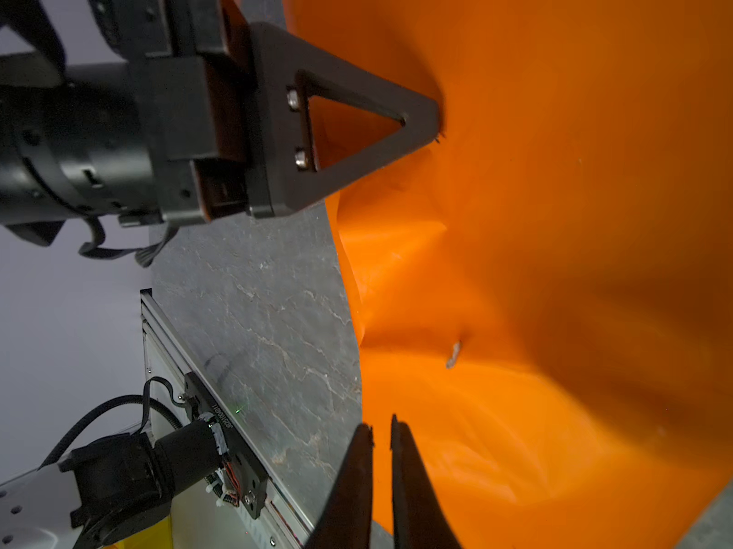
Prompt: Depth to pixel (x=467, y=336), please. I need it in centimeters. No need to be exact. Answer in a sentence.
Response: That's 13 centimeters.

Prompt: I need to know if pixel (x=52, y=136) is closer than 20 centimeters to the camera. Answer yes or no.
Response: yes

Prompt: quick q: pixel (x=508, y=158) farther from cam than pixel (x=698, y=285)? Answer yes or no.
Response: yes

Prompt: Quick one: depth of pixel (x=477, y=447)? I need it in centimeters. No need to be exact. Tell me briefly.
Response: Looks like 13 centimeters.

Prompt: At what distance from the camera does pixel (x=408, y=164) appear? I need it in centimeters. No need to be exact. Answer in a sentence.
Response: Pixel (x=408, y=164) sits about 15 centimeters away.

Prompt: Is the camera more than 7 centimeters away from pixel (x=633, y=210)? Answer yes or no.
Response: yes

